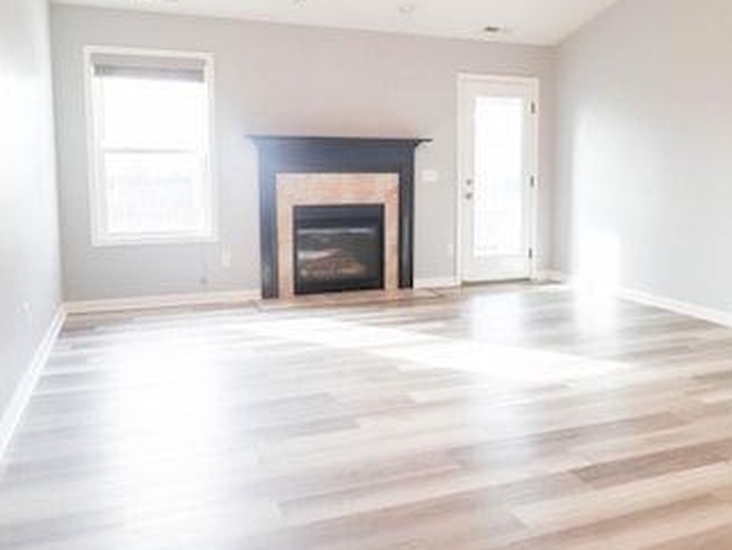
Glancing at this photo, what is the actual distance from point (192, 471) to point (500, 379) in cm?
182

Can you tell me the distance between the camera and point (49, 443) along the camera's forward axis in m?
3.03

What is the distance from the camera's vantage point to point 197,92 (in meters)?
5.99

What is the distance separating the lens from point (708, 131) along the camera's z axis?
16.5 ft

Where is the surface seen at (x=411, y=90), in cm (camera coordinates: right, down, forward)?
(48, -189, 657)

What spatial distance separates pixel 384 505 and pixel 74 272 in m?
4.39

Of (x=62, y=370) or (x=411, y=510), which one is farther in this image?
(x=62, y=370)

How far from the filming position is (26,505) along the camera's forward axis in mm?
2504

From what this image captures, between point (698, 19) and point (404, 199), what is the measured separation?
3067 mm

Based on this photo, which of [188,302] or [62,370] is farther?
[188,302]

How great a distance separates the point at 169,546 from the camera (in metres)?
2.19

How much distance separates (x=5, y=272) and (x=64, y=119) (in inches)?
112

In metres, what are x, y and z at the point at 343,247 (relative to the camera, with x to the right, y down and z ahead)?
(-0.21, -0.28, 6.48)

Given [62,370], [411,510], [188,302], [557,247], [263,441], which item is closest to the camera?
[411,510]

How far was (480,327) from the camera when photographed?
5033 mm

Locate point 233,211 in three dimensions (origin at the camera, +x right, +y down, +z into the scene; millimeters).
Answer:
(-1209, -601, 6134)

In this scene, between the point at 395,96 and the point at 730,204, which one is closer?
the point at 730,204

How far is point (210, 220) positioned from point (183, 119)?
0.93m

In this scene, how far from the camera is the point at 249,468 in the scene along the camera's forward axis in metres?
2.71

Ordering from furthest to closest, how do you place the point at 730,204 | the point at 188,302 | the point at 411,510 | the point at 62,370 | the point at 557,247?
the point at 557,247
the point at 188,302
the point at 730,204
the point at 62,370
the point at 411,510

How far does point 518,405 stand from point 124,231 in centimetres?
406

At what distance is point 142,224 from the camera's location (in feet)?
19.7

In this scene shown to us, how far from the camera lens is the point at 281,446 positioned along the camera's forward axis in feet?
9.57
